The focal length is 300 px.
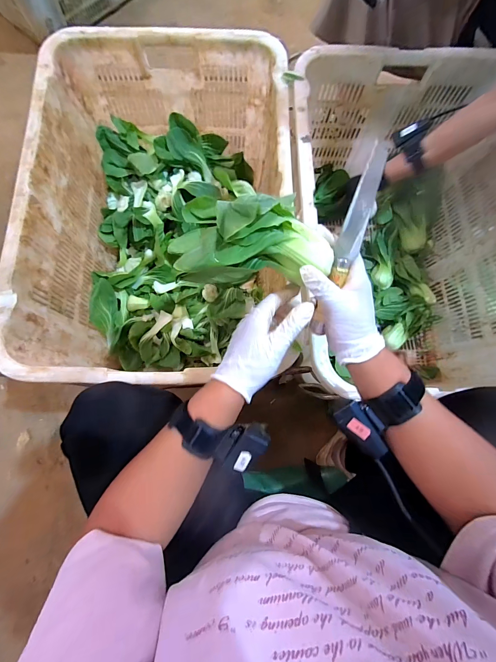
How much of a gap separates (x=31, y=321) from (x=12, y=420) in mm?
413

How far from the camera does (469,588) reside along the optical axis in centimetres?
26.2

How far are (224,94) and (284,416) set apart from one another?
30.79 inches

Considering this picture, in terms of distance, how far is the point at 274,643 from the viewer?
20.0 cm

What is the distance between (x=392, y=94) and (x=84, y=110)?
2.250ft

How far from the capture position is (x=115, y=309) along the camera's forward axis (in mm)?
731

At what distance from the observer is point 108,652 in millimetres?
194

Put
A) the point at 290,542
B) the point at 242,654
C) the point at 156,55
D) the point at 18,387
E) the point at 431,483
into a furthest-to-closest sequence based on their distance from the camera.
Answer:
the point at 156,55 → the point at 18,387 → the point at 431,483 → the point at 290,542 → the point at 242,654

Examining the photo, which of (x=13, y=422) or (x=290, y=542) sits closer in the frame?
(x=290, y=542)

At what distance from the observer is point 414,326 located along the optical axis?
2.503 ft

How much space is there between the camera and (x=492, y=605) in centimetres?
23.8

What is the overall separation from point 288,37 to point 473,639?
4.609ft

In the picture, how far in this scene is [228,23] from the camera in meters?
1.069

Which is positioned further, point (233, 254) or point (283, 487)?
point (283, 487)

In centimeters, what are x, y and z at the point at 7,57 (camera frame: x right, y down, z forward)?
(-81.5, -92.3, 98.2)

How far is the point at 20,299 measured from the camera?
45.9cm

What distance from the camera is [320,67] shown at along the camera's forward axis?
578 millimetres

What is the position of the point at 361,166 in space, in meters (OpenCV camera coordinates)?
(0.303, -0.439, 0.808)

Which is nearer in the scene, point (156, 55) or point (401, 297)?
point (401, 297)

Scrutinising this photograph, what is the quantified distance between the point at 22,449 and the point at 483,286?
113.9 cm

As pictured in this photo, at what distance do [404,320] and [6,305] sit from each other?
825mm

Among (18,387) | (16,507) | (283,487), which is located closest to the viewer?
(283,487)

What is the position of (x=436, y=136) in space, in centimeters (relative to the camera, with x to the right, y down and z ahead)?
(35.5, -36.6, 57.5)
